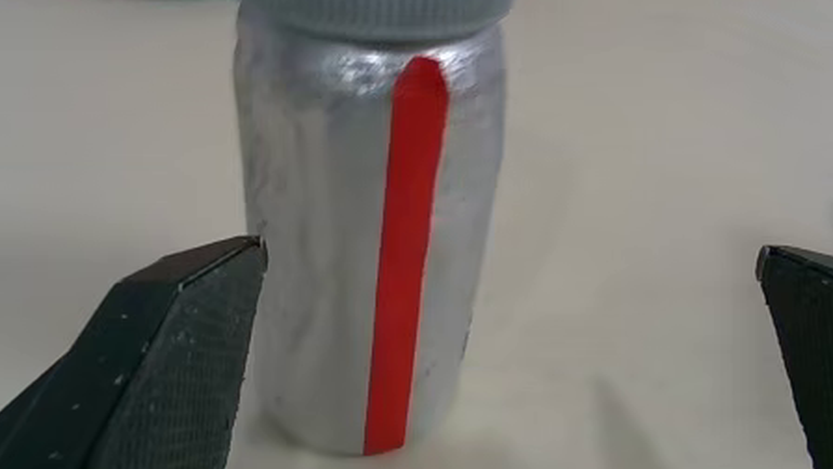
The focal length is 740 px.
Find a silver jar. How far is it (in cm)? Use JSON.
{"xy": [367, 64], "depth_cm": 11.6}
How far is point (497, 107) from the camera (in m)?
0.13
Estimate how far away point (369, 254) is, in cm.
13.3
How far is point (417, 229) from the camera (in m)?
0.13
